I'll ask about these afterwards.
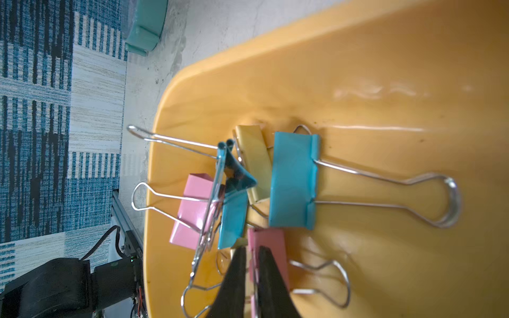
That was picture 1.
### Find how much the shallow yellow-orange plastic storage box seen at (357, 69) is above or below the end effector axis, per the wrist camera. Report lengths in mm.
I'd say 86 mm up.

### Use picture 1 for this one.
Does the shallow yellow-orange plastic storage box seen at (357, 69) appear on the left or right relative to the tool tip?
Right, that's it.

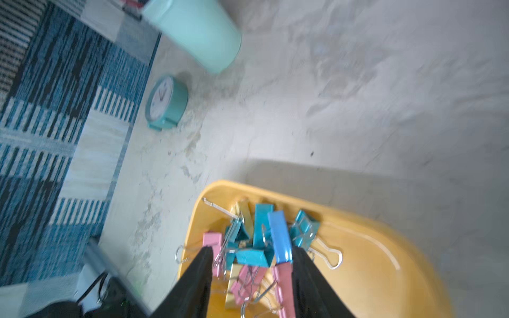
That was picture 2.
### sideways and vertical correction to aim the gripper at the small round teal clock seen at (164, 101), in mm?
Jog 205 mm left and 11 mm up.

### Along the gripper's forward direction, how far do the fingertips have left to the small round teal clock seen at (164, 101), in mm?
That'd be 363 mm.

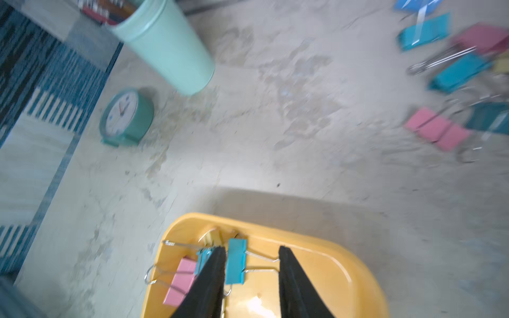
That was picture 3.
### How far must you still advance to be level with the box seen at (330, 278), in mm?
68 mm more.

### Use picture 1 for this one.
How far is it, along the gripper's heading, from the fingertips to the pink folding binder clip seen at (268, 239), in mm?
10 mm along the approach axis.

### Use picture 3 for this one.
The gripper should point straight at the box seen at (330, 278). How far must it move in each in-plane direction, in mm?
92 mm right and 125 mm down, then it's aligned.

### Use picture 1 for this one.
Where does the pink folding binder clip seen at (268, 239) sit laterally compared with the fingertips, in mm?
Estimate: 9 mm right.

